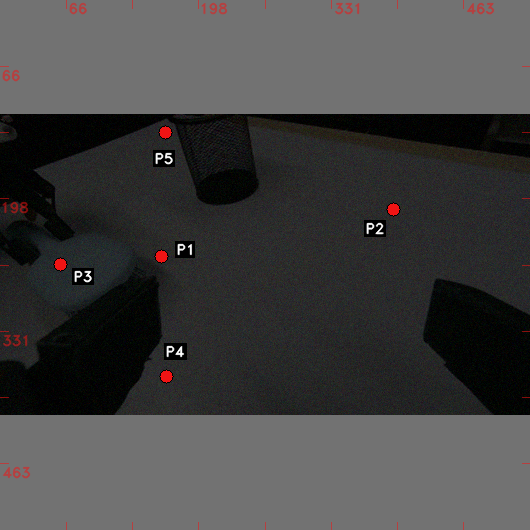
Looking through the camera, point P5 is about 22.9 inches away.
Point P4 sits 7.2 inches from the camera.
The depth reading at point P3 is 8.8 inches.
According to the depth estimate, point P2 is 11.1 inches from the camera.
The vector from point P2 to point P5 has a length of 20.1 inches.
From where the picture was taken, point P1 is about 11.0 inches away.
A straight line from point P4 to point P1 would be 5.2 inches long.
